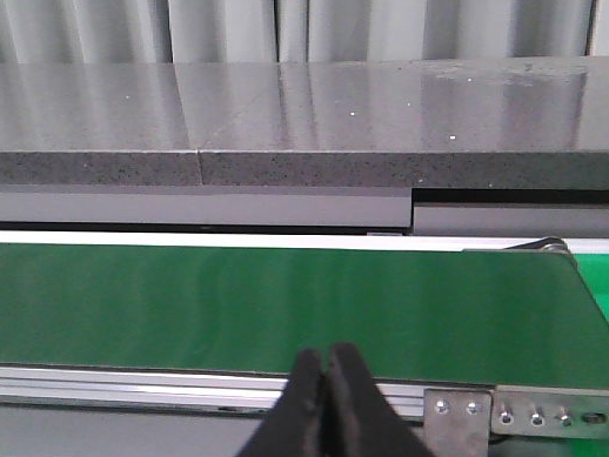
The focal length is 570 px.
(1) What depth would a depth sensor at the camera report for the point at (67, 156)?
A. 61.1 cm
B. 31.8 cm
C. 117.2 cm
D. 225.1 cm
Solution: A. 61.1 cm
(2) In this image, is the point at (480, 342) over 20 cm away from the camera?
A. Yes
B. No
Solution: A. Yes
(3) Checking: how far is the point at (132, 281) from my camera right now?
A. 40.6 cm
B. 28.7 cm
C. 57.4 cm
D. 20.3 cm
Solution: A. 40.6 cm
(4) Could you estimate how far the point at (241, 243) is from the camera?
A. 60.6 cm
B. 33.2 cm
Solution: A. 60.6 cm
